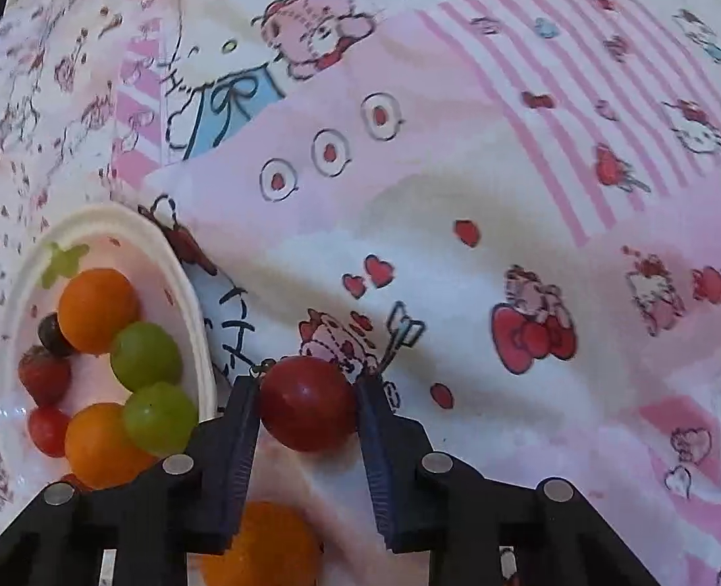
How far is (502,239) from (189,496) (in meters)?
0.101

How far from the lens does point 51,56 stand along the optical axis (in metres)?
0.256

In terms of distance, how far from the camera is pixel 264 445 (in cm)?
13.8

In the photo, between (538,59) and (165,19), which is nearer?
(538,59)

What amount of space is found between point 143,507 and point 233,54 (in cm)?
18.2

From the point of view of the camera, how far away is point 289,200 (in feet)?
0.450

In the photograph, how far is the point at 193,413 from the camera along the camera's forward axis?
0.466ft

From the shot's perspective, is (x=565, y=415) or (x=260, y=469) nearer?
(x=565, y=415)

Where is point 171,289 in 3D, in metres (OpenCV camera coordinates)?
(-0.077, -0.001, 0.154)

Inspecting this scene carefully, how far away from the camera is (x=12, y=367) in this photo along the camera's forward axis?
0.190 m

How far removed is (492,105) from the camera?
110 millimetres

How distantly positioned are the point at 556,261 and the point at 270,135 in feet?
0.360

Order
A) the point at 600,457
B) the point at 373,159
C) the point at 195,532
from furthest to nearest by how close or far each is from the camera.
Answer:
the point at 373,159
the point at 600,457
the point at 195,532

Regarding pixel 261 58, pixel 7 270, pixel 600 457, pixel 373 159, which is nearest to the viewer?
pixel 600 457

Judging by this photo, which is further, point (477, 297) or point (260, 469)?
point (260, 469)

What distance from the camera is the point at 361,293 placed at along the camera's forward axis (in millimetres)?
124

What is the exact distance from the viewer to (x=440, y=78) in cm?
11.8

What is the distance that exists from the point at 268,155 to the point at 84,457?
0.149m

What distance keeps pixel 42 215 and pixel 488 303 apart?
0.849ft

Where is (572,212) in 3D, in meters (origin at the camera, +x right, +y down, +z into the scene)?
(0.059, -0.022, 0.100)

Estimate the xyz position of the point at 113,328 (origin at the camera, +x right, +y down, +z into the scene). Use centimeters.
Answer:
(-10.9, 1.6, 15.6)

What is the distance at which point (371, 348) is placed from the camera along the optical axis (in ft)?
0.425
